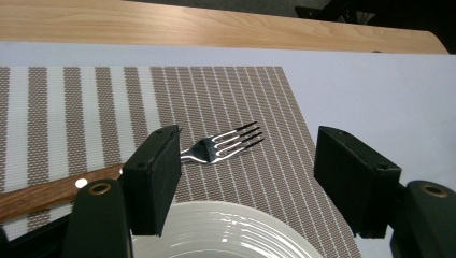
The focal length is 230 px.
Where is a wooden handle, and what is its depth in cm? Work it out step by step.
Location: (26, 201)
Edge pixels: (57, 181), (64, 202)
Span in pixels = sqrt((64 - 57)^2 + (202 - 181)^2) = 22 px
Actual span: about 1.4 cm
Distance = focal length * actual span / span in pixels = 230 * 1.4 / 22 = 14.6 cm
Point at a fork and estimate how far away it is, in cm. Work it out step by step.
Location: (215, 147)
Edge pixels: (217, 135), (225, 159)
Span in pixels = sqrt((225 - 217)^2 + (159 - 135)^2) = 25 px
Actual span: about 2.3 cm
Distance = focal length * actual span / span in pixels = 230 * 2.3 / 25 = 21.2 cm
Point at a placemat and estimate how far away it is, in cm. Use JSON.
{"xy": [81, 113], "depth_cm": 17.6}
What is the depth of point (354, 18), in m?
1.52
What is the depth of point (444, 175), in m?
0.30
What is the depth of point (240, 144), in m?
0.21
